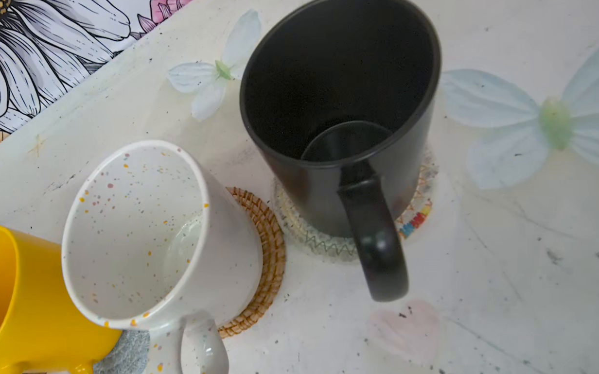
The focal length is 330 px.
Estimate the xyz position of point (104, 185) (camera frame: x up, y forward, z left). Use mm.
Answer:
(1, 170, 112)

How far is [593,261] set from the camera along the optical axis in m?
0.19

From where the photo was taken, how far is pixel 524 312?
0.624 ft

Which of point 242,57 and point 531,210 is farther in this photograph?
point 242,57

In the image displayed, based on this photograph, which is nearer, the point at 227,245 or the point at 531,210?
the point at 227,245

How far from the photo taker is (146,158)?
17.1 centimetres

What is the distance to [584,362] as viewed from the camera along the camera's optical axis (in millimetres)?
178

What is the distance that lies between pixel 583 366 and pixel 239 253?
0.553 ft

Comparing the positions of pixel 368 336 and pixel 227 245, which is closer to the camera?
pixel 227 245

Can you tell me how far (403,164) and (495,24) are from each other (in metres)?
0.16

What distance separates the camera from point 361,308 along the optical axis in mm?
205

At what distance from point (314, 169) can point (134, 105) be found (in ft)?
0.89

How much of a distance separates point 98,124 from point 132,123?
2.03 inches

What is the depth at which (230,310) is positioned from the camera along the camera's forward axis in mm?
177

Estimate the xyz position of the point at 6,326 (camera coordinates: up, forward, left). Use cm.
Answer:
(-6.7, 13.7, 15.2)

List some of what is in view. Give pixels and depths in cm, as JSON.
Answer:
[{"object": "black cup", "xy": [342, 108], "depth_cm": 21.8}]

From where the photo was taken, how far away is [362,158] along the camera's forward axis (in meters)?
0.13

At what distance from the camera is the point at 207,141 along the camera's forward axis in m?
0.28
